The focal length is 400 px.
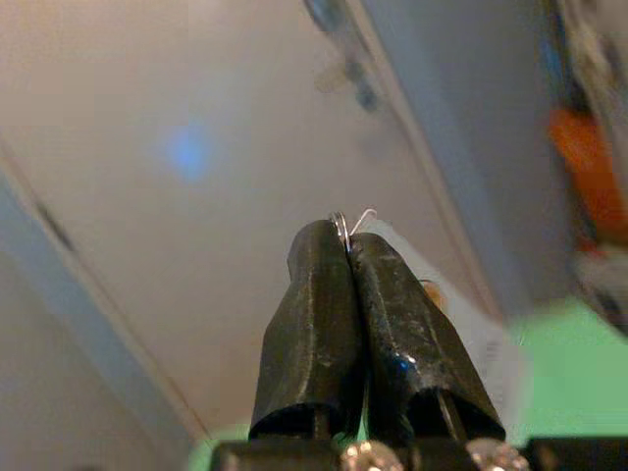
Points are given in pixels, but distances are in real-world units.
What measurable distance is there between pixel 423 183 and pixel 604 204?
38.1cm

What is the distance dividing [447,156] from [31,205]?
1.029m

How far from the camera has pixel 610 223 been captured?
2.841 feet

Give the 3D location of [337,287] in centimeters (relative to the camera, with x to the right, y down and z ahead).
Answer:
(0.4, 1.0, 7.0)

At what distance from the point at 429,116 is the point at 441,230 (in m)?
0.280

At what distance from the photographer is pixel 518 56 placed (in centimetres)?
90.0

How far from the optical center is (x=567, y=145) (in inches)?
35.01

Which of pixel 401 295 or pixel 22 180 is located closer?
pixel 401 295

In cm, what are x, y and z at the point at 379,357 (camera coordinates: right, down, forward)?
(1.0, 2.0, 6.1)

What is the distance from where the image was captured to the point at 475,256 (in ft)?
3.308

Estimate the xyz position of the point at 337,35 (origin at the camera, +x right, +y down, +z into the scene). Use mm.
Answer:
(56, -479, 972)

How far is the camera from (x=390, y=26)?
37.77 inches

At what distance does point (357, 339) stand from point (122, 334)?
1110 mm

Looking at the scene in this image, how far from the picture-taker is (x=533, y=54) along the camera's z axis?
0.897m

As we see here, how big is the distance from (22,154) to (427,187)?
0.990 meters

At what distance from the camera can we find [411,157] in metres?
0.981

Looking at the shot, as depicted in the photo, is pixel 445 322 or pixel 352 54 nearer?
pixel 445 322

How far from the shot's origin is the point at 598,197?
2.774 ft

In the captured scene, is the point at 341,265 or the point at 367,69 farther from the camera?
the point at 367,69

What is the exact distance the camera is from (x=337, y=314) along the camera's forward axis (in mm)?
65

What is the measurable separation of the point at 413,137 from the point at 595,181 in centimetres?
39.5
